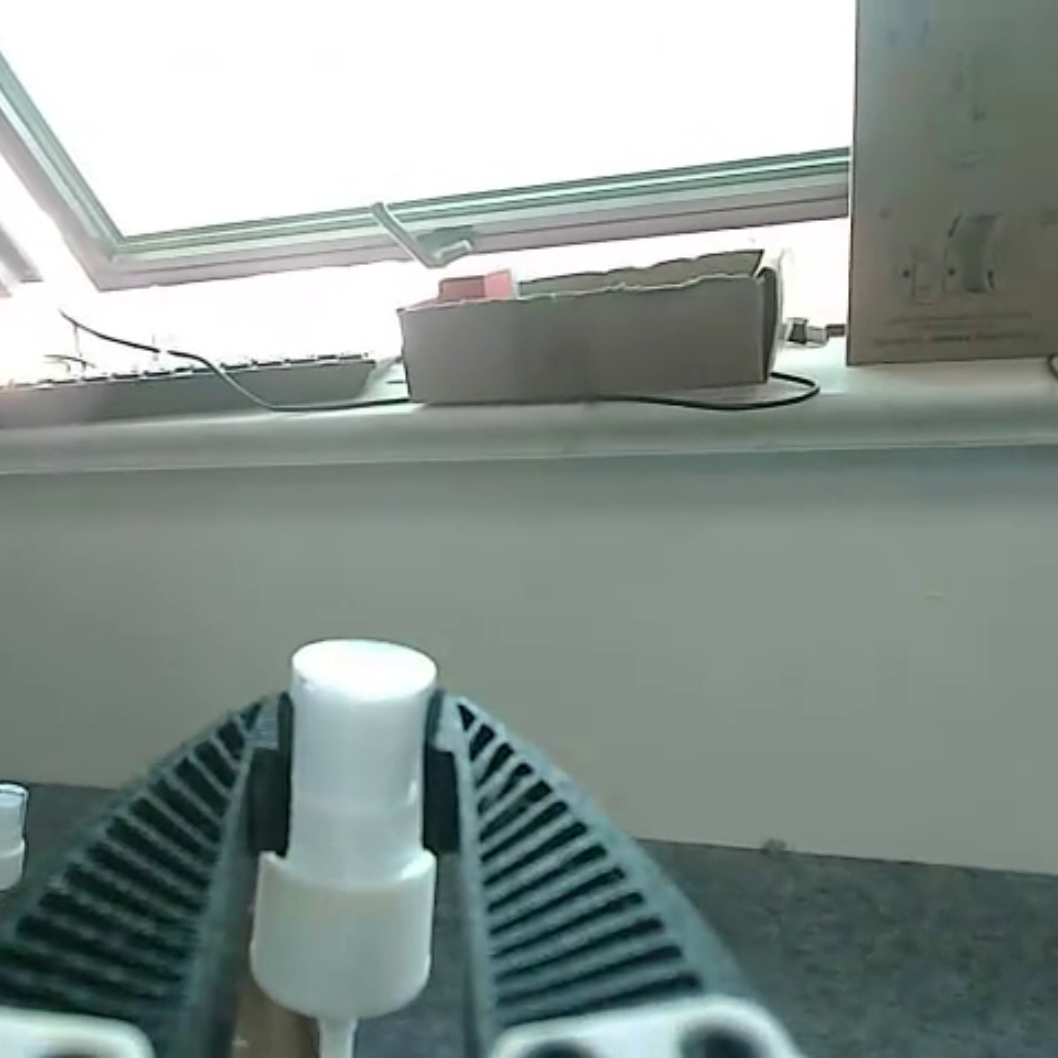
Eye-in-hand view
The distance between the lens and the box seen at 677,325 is 44.7 cm.
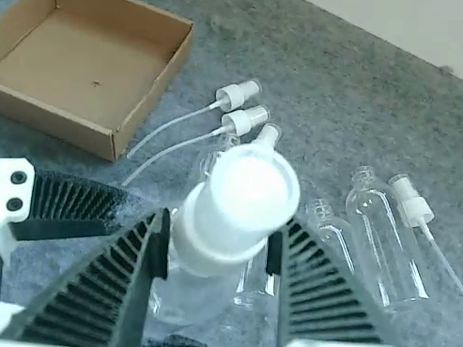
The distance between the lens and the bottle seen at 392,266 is 32.2 cm.
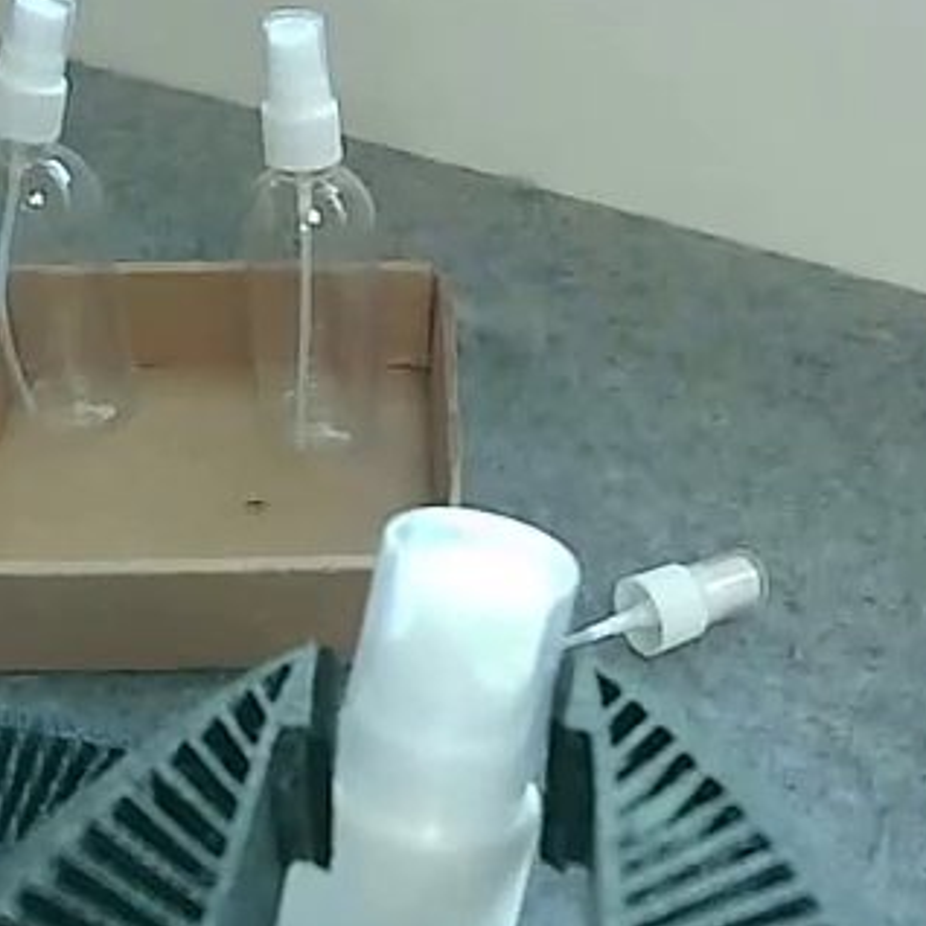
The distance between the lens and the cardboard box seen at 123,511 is 41.3 cm.
